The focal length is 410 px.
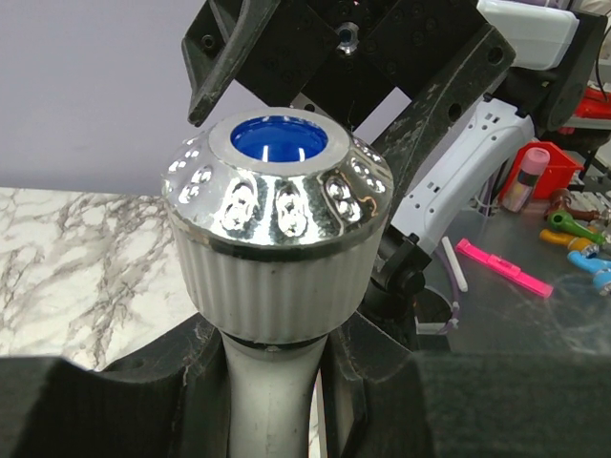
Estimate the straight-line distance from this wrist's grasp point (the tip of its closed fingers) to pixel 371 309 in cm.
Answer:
43.6

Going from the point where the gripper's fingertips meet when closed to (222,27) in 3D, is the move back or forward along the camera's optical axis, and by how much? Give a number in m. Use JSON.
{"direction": "forward", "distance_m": 0.031}

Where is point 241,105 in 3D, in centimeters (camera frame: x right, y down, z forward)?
(-11.5, -22.0, 73.6)

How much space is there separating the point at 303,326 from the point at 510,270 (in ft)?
2.273

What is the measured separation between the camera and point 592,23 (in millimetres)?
410

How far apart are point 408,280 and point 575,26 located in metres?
0.312

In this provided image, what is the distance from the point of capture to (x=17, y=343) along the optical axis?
1.690 ft

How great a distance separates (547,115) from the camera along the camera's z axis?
0.466m

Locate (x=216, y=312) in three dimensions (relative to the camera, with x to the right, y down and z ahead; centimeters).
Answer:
(-1.5, 1.4, 7.0)

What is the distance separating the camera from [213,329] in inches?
3.70

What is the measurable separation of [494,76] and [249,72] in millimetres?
119

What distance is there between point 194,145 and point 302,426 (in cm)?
6.9

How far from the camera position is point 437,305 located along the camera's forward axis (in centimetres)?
61.5

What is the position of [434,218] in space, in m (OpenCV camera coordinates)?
(0.153, -0.012, 0.490)

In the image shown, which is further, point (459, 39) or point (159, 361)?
point (459, 39)

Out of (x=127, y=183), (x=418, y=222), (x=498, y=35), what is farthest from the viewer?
(x=127, y=183)

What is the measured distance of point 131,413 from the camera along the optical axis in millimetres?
48

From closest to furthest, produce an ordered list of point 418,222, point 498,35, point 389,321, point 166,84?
point 498,35 → point 418,222 → point 389,321 → point 166,84

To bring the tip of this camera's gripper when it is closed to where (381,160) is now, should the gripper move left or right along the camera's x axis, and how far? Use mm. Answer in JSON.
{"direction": "right", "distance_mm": 21}

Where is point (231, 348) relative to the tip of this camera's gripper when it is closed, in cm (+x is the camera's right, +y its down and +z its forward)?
(-0.8, 0.5, -6.2)

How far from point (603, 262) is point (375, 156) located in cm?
77.2

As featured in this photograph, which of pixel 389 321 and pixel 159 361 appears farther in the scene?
pixel 389 321

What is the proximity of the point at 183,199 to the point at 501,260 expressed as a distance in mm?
720

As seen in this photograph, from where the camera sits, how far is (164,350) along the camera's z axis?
0.268 feet

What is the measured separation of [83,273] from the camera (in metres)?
0.617

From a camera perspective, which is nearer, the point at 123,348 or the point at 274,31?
the point at 274,31

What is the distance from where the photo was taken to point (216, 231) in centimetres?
5.6
